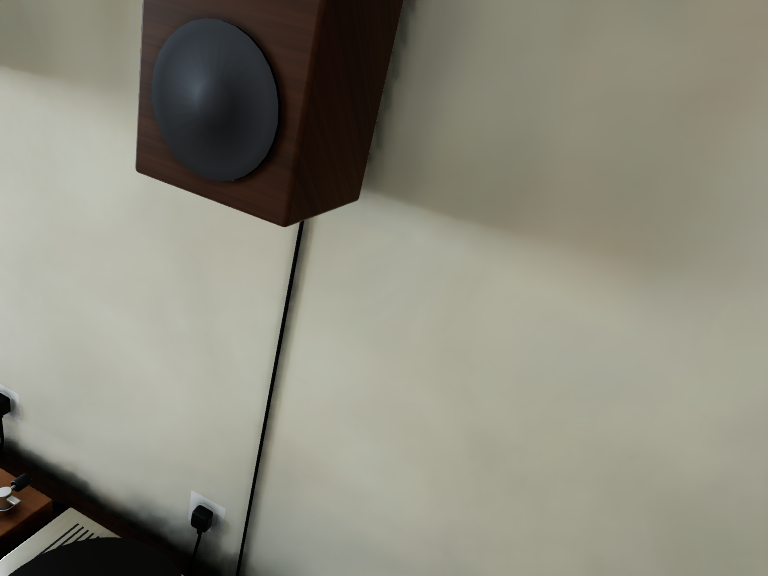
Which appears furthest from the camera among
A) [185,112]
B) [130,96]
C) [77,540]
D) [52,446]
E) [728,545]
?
[52,446]

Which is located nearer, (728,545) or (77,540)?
(728,545)

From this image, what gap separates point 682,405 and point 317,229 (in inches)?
19.78

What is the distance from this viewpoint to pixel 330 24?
1.378ft

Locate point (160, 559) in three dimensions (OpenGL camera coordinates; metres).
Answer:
(-0.381, -0.463, -0.881)

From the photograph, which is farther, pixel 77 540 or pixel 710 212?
pixel 77 540

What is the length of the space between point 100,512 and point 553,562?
90.4cm

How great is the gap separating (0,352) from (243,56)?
98.2 cm

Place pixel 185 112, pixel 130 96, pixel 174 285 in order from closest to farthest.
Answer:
pixel 185 112, pixel 130 96, pixel 174 285

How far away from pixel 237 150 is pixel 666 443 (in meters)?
0.59

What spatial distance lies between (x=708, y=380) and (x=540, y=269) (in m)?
0.22

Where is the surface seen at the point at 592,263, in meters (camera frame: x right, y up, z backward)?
(0.239, 0.028, -0.592)

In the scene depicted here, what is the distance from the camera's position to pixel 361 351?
0.74m

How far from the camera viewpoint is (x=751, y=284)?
0.54 meters

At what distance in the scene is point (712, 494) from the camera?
0.62 m

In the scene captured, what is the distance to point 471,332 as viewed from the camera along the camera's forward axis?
672 mm

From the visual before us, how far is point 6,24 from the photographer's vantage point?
0.80 meters

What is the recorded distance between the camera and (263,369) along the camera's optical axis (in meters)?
0.82

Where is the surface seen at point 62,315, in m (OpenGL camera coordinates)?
(-0.598, -0.051, -0.960)

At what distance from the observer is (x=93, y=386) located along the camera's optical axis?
3.249ft

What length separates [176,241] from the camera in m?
0.81

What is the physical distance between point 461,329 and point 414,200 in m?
0.18
